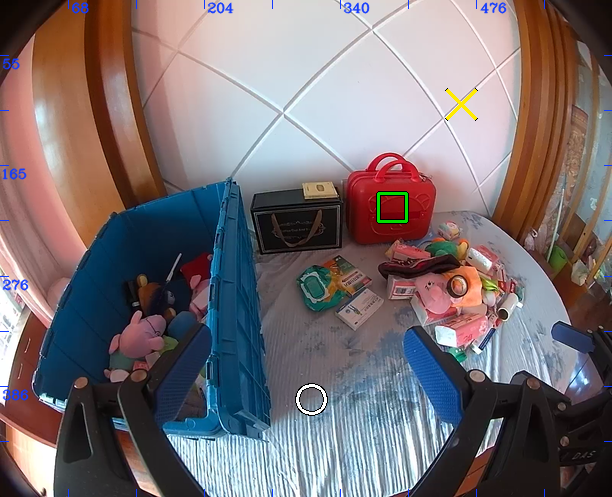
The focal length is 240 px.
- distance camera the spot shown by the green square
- 27.2 in
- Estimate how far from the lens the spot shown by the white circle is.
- 17.5 in
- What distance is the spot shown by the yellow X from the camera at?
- 24.1 in
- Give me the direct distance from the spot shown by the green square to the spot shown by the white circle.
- 23.1 in
